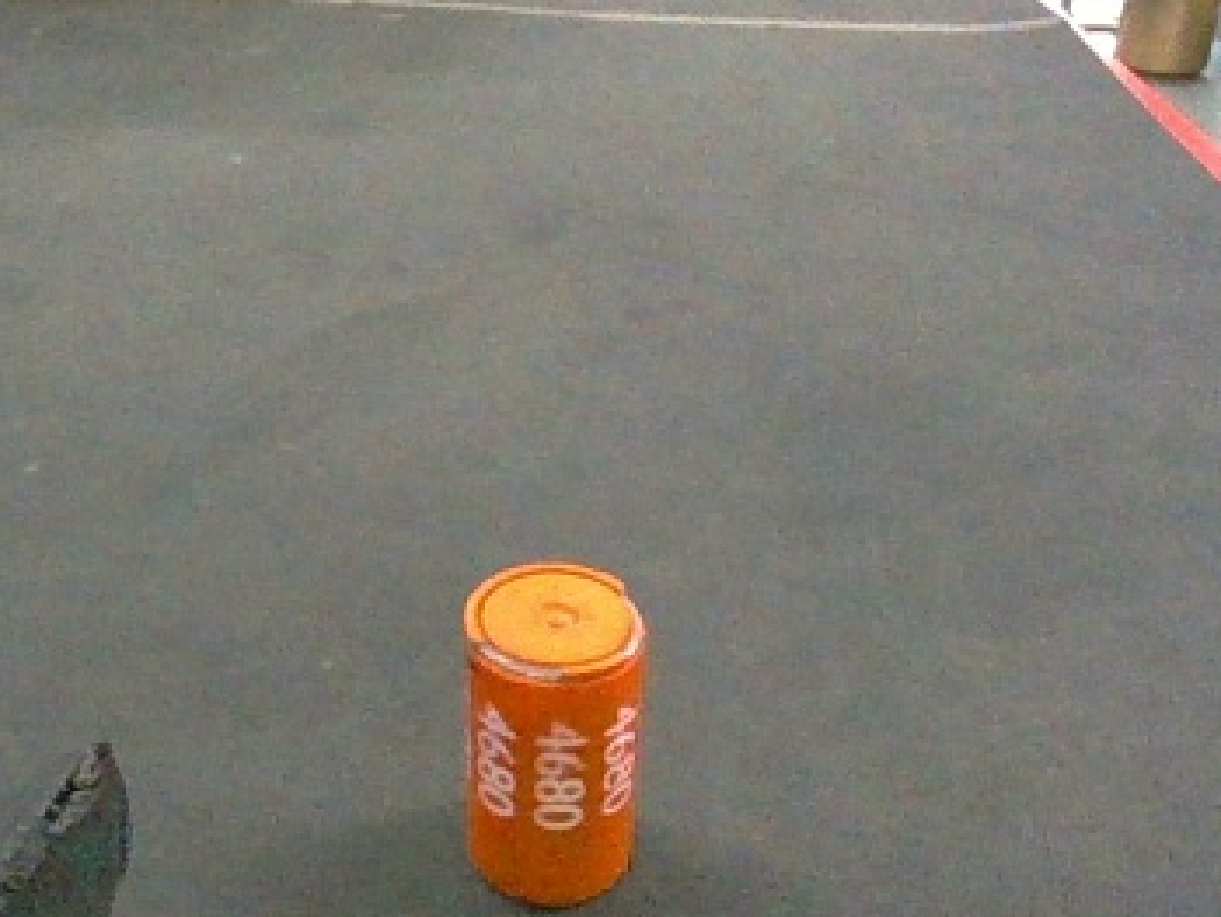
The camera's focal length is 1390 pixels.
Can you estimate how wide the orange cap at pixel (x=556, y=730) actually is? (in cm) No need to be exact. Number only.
4
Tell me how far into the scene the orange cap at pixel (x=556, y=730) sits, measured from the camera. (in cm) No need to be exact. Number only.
34
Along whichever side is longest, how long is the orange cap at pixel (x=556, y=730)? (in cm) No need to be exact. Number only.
9
